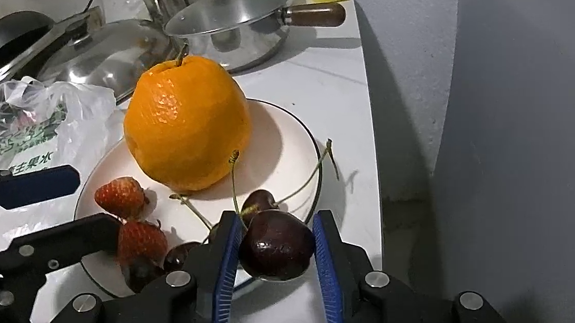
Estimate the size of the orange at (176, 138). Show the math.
Actual span ≈ 8.9 cm
Edge pixels: (152, 179), (221, 65)
Span in the image = √((221 − 152)² + (179 − 65)²) = 133 px
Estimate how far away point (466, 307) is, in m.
0.061
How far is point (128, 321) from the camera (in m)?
0.064
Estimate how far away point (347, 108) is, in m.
0.288
